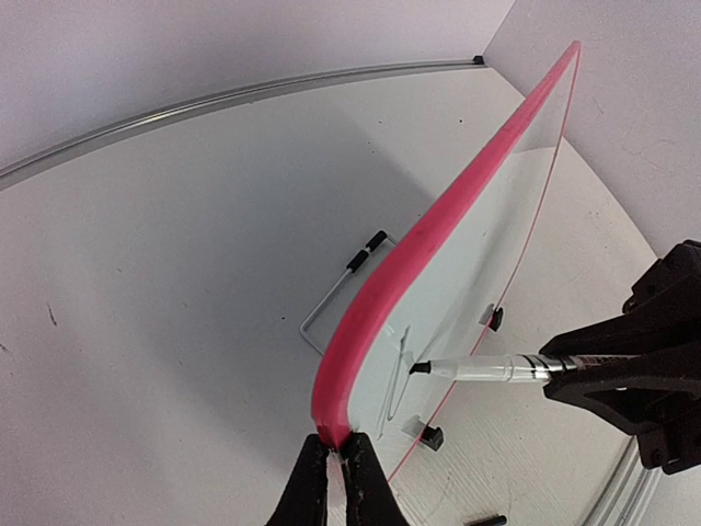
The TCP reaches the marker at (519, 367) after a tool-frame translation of 61 mm right, 4 mm up and 25 mm forward.
